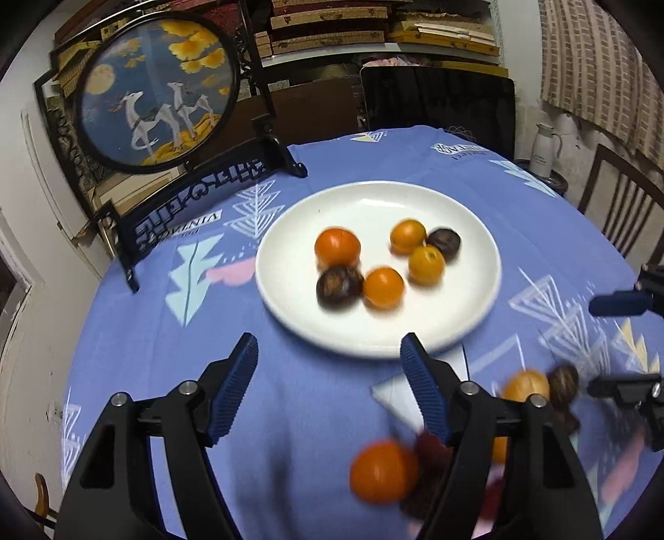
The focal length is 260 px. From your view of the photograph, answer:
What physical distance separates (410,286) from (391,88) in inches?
43.65

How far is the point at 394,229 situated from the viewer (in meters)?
0.264

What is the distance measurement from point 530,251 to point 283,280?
12.10 inches

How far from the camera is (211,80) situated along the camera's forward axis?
0.316 m

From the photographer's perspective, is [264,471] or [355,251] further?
[355,251]

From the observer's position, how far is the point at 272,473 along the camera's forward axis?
0.145 m

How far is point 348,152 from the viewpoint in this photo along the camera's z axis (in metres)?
0.534

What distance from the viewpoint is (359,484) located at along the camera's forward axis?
0.112 metres

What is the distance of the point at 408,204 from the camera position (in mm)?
327

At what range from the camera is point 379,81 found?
0.894m

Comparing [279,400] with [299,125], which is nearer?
[279,400]

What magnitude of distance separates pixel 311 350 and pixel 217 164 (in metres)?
0.386

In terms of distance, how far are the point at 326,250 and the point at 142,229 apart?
35.4 centimetres

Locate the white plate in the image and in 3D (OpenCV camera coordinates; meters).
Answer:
(477, 299), at (0.134, 0.024, 0.201)

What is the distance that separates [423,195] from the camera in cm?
31.6

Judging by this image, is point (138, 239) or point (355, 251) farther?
point (138, 239)

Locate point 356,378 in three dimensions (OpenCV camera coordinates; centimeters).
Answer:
(2.3, 8.6, 19.5)

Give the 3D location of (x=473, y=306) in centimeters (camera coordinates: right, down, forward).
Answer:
(12.8, 3.0, 19.9)
